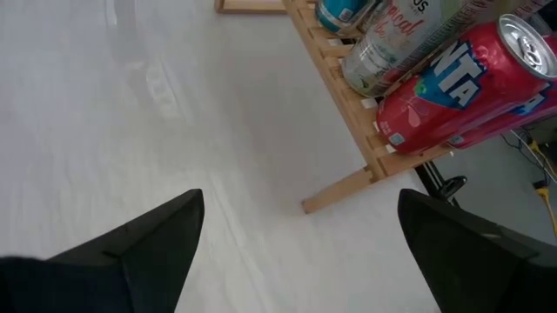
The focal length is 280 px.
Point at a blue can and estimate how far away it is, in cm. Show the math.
Location: (337, 16)
Endpoints: (316, 16), (359, 16)
Size in pixels = 359 - 316 = 43 px
Actual size ≈ 4.6 cm
Distance = focal length * actual size / size in pixels = 280 * 4.6 / 43 = 30.0 cm
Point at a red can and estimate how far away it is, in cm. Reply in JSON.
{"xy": [540, 107], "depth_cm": 23.4}
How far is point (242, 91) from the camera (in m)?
0.454
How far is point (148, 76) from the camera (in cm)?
40.3
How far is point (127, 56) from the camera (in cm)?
40.3
